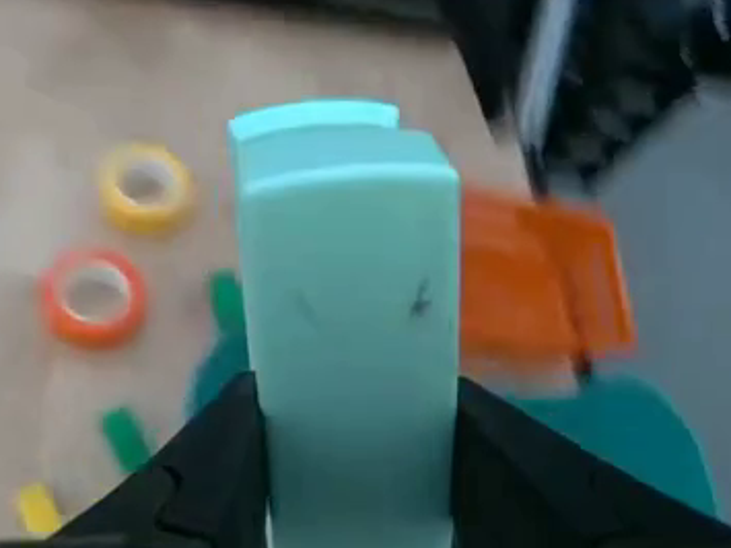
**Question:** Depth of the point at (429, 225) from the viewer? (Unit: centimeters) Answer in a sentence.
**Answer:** The camera is separated from the point at (429, 225) by 8.5 centimeters.

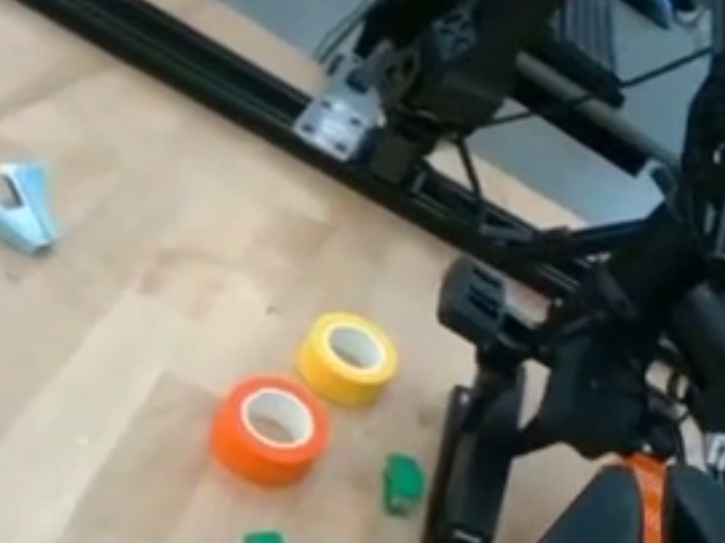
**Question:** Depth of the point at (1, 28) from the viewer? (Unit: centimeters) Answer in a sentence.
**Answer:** The camera is separated from the point at (1, 28) by 73.1 centimeters.

